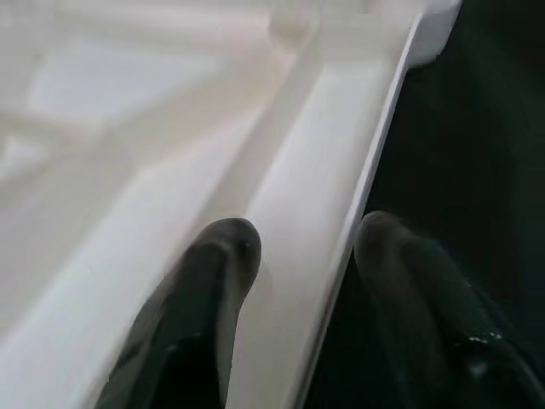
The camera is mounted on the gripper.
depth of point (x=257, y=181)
About 6.3 in.
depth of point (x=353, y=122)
About 7.1 in.
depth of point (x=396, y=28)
About 7.6 in.
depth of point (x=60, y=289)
About 5.5 in.
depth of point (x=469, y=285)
About 2.5 in.
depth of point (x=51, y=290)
About 5.5 in.
